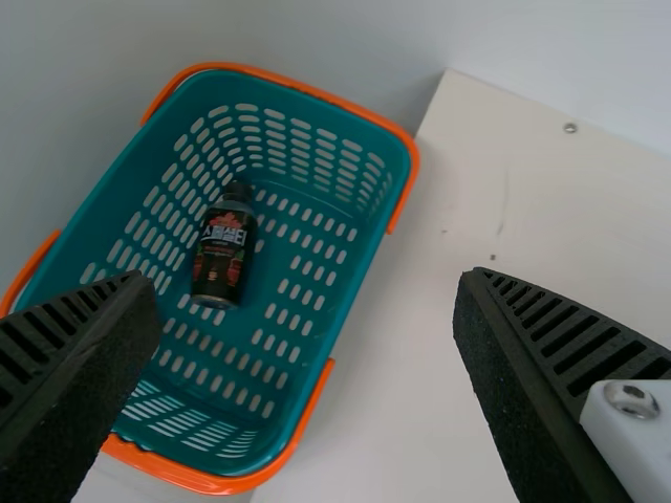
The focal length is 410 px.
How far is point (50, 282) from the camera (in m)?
0.354
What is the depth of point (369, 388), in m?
0.382
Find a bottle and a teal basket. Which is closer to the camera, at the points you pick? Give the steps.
Bottle: pixel (223, 246), depth ≈ 50.3 cm
Teal basket: pixel (346, 262), depth ≈ 57.4 cm
Depths: 50.3 < 57.4
Closer to the camera: bottle
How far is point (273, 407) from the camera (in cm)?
50.3
